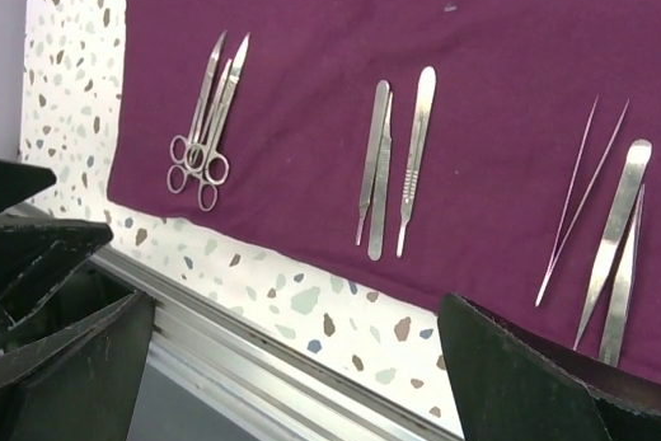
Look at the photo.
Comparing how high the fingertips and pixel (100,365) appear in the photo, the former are higher.
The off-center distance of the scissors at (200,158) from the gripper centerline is 94 millimetres left.
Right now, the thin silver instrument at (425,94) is 250 millimetres from the gripper tips.
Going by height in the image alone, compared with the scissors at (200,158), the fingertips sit lower.
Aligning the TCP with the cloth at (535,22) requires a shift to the right.
